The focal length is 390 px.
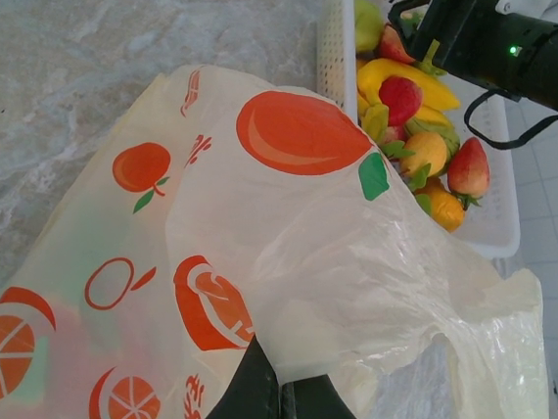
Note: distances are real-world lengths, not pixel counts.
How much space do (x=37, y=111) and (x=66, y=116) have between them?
0.069 feet

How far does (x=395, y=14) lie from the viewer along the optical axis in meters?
0.38

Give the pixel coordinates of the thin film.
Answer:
(353, 261)

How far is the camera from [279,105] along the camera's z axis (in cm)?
17.3

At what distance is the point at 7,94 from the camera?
0.30 m

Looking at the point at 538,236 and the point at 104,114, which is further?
the point at 538,236

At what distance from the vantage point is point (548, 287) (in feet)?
2.26

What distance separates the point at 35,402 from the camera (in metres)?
0.21

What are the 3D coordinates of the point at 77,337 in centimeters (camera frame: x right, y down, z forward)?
(-12.1, 7.7, 22.9)

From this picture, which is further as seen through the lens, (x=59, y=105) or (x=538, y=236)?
(x=538, y=236)

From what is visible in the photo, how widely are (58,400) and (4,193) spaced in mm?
164

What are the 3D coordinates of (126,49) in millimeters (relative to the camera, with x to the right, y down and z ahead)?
(-145, -153, 360)

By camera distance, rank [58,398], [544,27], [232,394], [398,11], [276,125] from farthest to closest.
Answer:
[398,11]
[544,27]
[58,398]
[276,125]
[232,394]

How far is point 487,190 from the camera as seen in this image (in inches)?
18.24

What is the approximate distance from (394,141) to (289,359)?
382 millimetres

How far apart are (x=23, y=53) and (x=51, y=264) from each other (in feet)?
0.62

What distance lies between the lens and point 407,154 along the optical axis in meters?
0.43

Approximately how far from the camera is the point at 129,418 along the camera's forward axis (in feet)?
0.67
